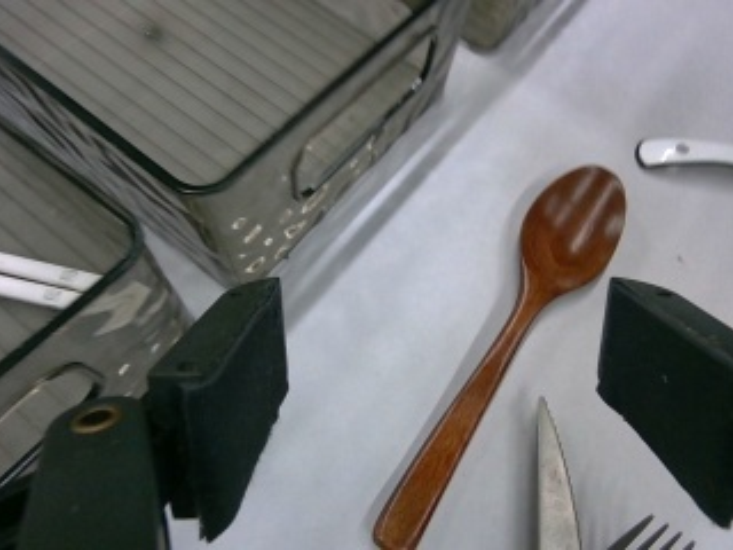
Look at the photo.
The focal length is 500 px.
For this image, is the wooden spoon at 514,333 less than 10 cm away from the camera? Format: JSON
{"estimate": false}
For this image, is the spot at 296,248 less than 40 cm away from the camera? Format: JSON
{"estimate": true}
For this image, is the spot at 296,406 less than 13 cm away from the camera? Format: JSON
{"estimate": false}
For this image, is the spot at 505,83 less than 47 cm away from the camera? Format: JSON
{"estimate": true}
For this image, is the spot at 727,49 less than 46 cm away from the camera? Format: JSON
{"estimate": true}
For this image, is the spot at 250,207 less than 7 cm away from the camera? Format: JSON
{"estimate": false}
